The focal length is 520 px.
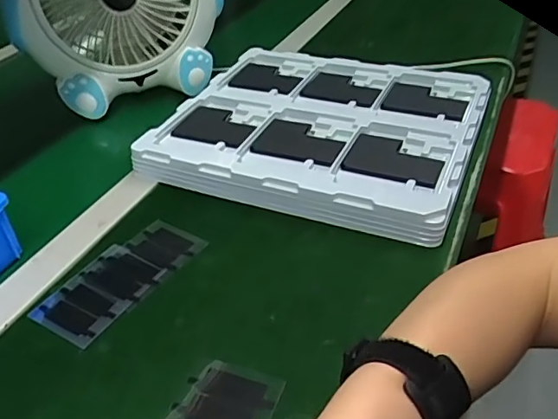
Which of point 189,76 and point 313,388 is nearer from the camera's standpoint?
point 313,388

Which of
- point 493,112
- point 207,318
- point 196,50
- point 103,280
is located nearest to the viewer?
point 207,318

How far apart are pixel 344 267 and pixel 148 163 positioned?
0.24 metres

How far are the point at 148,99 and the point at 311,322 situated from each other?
46.6 centimetres

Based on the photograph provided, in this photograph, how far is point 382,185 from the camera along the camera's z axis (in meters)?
0.48

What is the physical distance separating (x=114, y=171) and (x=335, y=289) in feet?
1.44

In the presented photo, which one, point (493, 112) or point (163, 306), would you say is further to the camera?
point (493, 112)

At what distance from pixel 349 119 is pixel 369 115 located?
2.4cm

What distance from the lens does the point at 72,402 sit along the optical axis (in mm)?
340

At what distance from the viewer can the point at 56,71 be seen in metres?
0.66

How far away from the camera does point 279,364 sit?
1.186 feet

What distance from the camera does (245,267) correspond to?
43.9 cm

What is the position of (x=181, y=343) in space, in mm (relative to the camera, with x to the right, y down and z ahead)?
(-71, 97, 378)

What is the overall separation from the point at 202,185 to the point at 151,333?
18.4 centimetres

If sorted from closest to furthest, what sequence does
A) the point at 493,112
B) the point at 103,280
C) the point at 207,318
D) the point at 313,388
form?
the point at 313,388, the point at 207,318, the point at 103,280, the point at 493,112

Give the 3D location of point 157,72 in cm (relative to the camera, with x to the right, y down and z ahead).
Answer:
(-16.4, -18.5, 70.6)

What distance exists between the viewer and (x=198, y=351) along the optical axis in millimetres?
372

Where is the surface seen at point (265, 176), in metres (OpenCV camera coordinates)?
(-0.013, -0.031, 0.490)

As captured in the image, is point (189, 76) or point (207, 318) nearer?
point (207, 318)

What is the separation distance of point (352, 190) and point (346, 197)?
1.0 centimetres

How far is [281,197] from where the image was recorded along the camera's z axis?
0.49 metres

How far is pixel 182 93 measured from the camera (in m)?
0.74

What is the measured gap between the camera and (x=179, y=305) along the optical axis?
0.41 metres
